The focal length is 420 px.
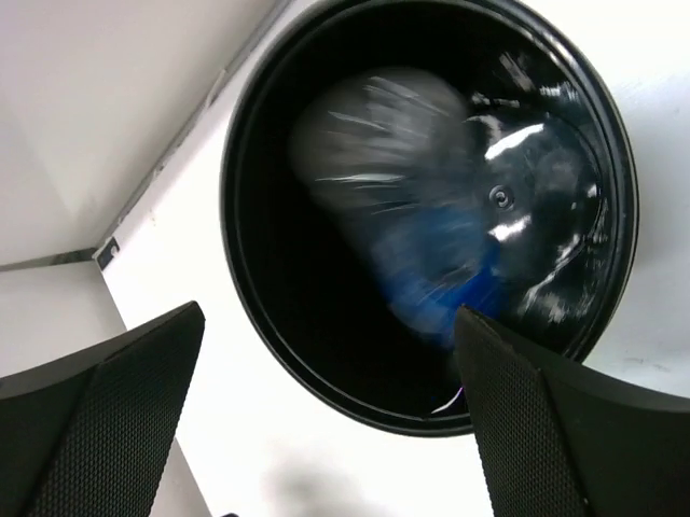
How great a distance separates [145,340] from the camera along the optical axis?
0.359 feet

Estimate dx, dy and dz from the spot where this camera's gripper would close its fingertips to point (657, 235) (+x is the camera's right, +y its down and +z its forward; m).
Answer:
(0.285, -0.043, 0.224)

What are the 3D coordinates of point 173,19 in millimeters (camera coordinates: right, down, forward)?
(-209, -297, 506)

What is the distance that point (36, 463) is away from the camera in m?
0.07

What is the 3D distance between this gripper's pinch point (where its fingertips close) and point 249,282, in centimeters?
15.9

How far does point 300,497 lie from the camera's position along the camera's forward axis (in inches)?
28.39

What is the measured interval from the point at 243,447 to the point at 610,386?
0.81 metres

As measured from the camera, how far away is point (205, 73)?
2.028 feet

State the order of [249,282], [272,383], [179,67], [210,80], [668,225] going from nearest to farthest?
1. [249,282]
2. [668,225]
3. [179,67]
4. [210,80]
5. [272,383]

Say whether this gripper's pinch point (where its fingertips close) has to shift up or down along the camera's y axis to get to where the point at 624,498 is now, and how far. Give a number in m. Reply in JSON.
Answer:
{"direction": "down", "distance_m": 0.018}

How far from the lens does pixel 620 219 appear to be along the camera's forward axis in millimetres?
173

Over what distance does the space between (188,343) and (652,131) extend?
1.359 ft

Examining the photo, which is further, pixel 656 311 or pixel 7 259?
pixel 7 259

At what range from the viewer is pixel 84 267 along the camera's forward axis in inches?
38.13

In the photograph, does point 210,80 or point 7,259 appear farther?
point 7,259

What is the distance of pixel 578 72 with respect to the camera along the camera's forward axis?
17.4cm

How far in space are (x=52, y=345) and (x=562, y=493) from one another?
1.02 metres

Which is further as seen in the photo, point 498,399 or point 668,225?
point 668,225

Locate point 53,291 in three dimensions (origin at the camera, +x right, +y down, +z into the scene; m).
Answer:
(-0.630, 0.057, 0.902)

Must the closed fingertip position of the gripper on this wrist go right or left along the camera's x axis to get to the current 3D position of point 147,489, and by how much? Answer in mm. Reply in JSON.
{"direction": "left", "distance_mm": 46}

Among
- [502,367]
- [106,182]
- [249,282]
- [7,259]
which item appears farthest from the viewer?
[7,259]

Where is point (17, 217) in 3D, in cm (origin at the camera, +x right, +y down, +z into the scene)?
(-56.8, -8.3, 72.3)

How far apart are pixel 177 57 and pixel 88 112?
14.7 centimetres

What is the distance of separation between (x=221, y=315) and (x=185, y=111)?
13.56 inches

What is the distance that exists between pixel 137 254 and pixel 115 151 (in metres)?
0.24

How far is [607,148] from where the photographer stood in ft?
0.58

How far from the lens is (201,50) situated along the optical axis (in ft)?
1.88
